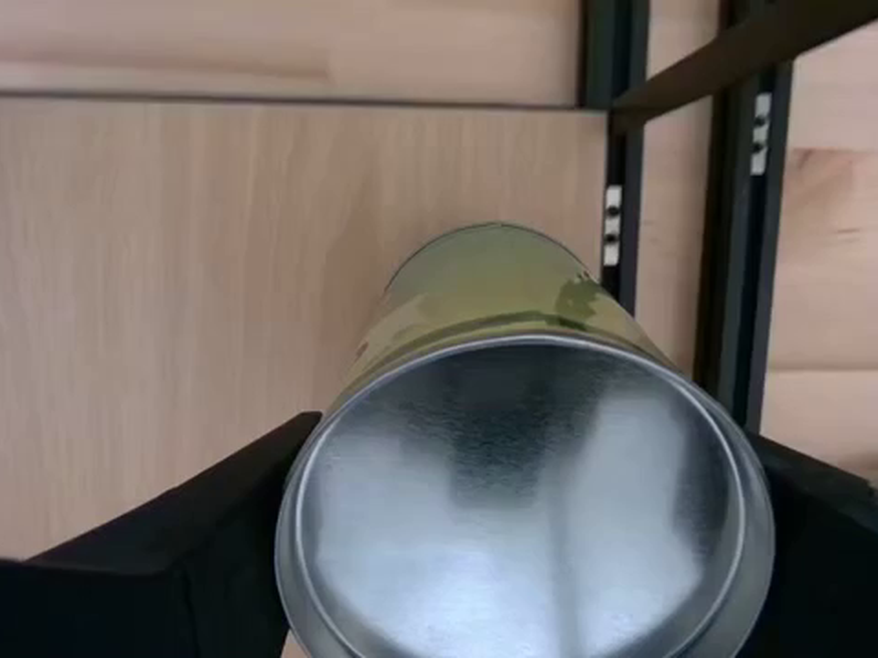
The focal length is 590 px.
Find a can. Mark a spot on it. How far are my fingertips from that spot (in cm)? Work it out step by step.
Where the fingertips would meet: pixel (512, 435), depth ≈ 10.9 cm
Can: pixel (524, 518), depth ≈ 8.7 cm
Forward = object depth − fingertip depth = 8.7 − 10.9 = -2.2 cm
Right of the fingertips ≈ 0.0 cm
Down from the fingertips ≈ 0.8 cm
Straight-line distance = √(forward² + right² + down²) = √((-2.2)² + 0.0² + 0.8²) = 2.3 cm
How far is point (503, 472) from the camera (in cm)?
8.5
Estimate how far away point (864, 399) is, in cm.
26.7
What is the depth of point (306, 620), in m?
0.084
